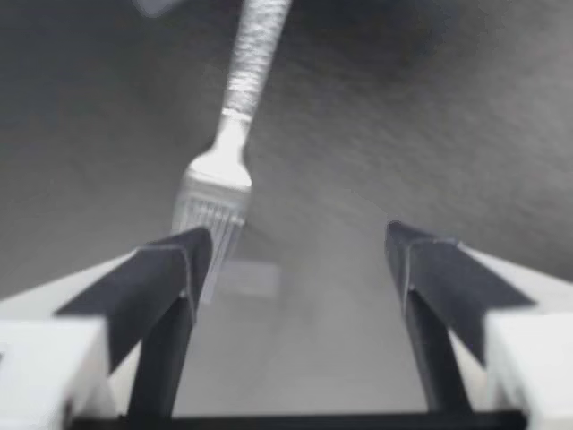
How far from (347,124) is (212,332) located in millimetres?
136

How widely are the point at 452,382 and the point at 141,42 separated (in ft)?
0.575

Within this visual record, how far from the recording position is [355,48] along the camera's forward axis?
0.220 metres

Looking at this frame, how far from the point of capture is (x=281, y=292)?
0.286 metres

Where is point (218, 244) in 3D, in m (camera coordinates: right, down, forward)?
(-0.040, 0.015, 0.268)

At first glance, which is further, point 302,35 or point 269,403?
point 269,403

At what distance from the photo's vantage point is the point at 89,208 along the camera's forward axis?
10.19 inches

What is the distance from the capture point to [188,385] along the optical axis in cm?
32.3

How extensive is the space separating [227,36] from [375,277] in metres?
0.134

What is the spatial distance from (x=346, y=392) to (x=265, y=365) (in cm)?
5.1

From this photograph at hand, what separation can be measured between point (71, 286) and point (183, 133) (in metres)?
0.165

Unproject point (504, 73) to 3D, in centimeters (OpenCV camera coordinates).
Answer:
(7.9, -5.5, 22.6)

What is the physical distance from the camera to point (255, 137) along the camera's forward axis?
0.240m

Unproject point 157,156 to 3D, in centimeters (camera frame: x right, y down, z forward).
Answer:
(-6.3, -2.4, 24.4)

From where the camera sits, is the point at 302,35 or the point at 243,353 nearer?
the point at 302,35

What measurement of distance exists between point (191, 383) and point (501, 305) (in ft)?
0.916

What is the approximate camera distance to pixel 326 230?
0.871 ft

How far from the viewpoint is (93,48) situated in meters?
0.219

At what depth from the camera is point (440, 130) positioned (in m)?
0.238

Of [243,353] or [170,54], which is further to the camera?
[243,353]

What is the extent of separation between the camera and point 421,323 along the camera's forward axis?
0.353ft
